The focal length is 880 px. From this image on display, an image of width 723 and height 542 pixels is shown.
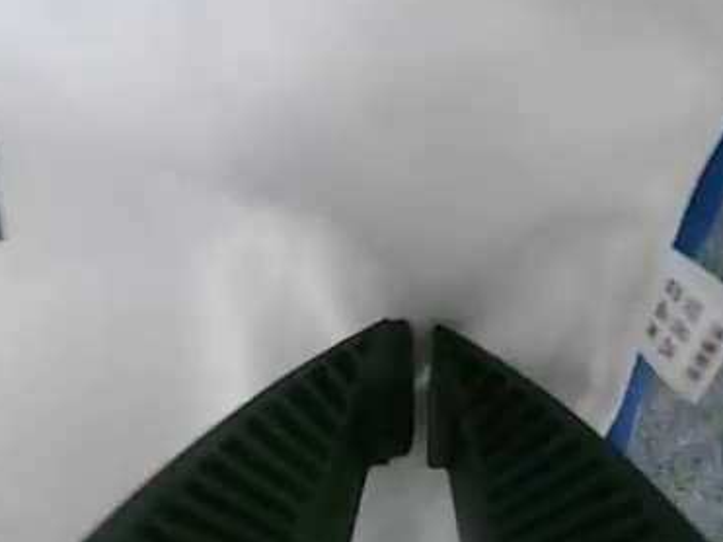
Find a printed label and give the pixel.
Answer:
(690, 326)

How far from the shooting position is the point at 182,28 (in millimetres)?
136

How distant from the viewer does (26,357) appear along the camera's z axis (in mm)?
163

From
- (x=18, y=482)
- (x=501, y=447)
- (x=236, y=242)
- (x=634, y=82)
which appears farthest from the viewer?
(x=18, y=482)

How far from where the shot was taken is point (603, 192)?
13.8 centimetres

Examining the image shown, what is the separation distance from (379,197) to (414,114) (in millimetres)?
15

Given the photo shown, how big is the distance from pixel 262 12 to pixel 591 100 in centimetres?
5.2

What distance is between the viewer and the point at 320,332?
153 millimetres

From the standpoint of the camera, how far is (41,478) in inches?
6.77

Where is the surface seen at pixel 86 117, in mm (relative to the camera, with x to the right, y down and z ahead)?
(-43, -24, 144)

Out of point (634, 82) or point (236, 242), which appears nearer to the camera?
point (634, 82)

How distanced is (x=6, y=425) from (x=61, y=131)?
0.056 metres

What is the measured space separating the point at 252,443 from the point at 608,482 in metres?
0.041

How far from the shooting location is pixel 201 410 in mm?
163

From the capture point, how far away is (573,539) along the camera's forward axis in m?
0.091

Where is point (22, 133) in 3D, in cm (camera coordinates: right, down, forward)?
(-5.3, -2.2, 14.7)

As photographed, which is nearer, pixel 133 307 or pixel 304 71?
pixel 304 71

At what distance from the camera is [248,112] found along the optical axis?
0.140 m
